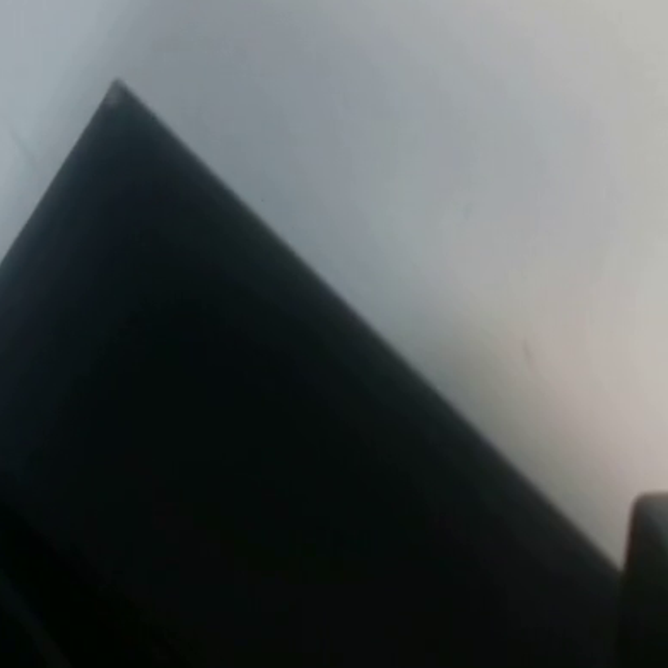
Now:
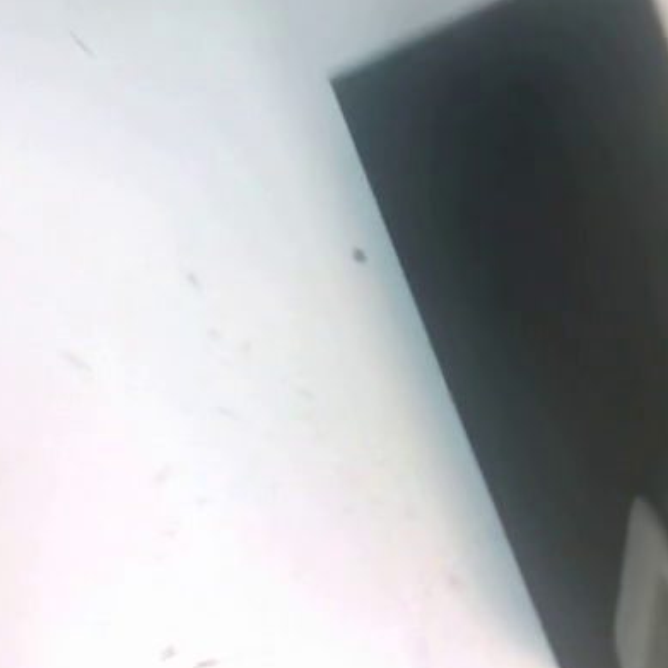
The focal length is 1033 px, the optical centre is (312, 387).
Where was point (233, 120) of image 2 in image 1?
out of view
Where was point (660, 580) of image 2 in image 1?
on the gripper
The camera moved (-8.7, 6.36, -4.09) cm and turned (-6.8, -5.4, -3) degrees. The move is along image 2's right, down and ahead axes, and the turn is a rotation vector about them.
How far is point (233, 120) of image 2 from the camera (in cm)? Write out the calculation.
Same point in image 1: out of view, so can't triangulate
Estimated depth ≈ 28.6 cm
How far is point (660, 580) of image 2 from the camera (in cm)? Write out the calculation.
Same point in image 1: it moves with the camera, so can't triangulate
Estimated depth ≈ 10.6 cm
